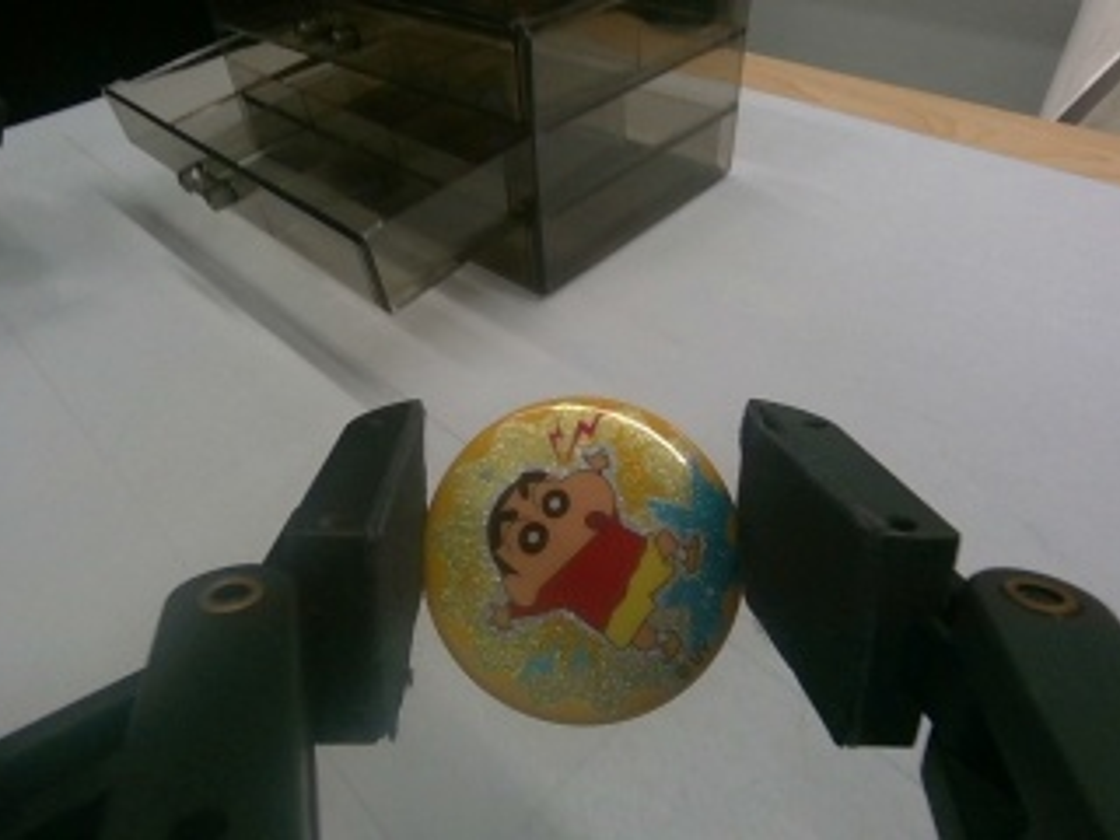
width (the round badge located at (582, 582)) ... 4cm
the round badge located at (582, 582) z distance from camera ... 8cm
